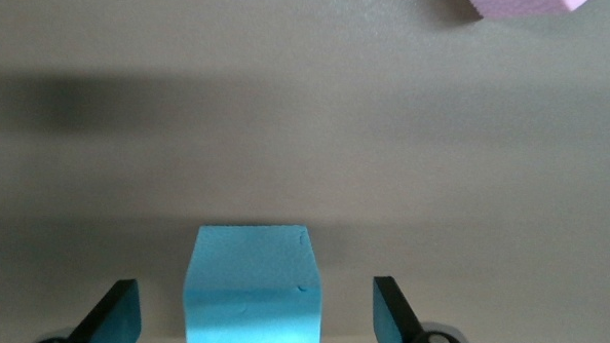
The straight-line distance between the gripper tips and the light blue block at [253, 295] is 0.8 cm.
